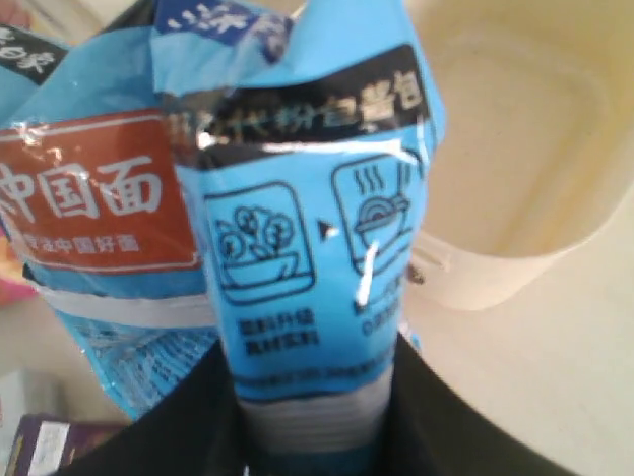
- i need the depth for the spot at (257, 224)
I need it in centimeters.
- 6.3 cm
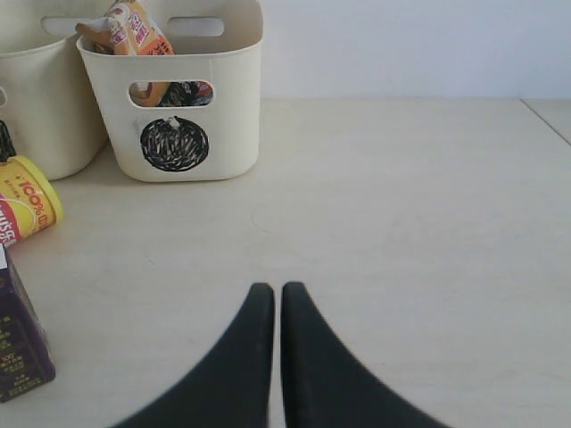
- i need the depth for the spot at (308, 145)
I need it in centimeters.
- 55.4 cm
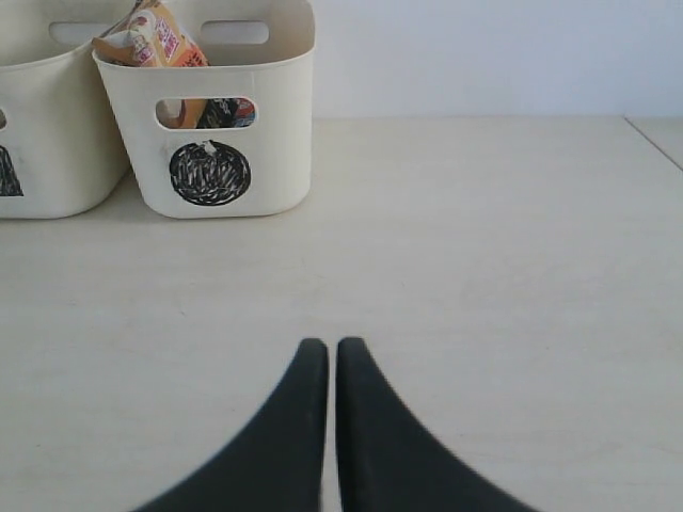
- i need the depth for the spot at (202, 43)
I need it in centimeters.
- 60.4 cm
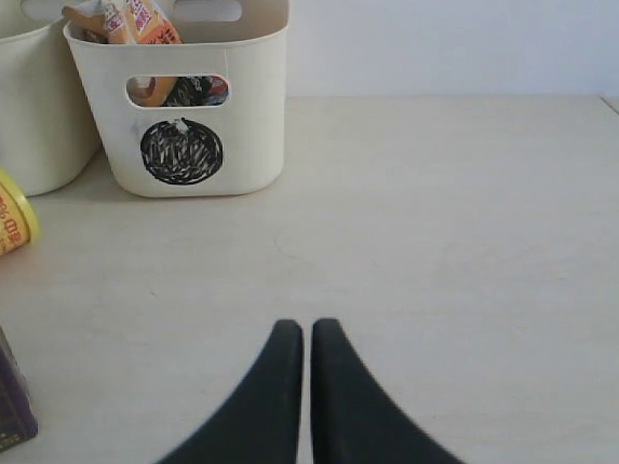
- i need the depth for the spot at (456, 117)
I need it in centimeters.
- 61.7 cm
